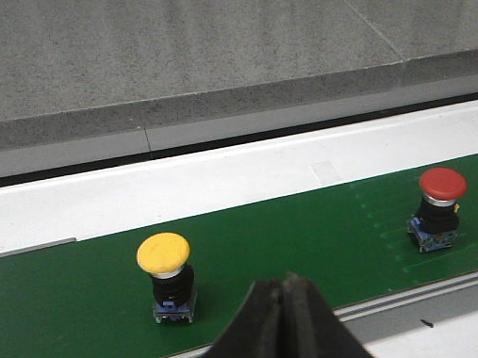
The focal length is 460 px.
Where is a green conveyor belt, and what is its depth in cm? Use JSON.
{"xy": [68, 318], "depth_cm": 38.6}
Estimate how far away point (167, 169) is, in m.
0.632
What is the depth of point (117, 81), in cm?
61.5
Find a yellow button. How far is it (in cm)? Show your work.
Pixel: (162, 253)
Edge pixels: (137, 253), (189, 253)
Span in the image = 189 − 137 = 52 px
Physical span ≈ 3.8 cm
Distance = focal length × physical span / span in the image = 460 × 3.8 / 52 = 33.6 cm
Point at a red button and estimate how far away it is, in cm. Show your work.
Pixel: (443, 183)
Edge pixels: (420, 184), (467, 184)
Span in the image = 467 − 420 = 47 px
Physical span ≈ 3.9 cm
Distance = focal length × physical span / span in the image = 460 × 3.9 / 47 = 38.2 cm
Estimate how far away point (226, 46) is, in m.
0.689
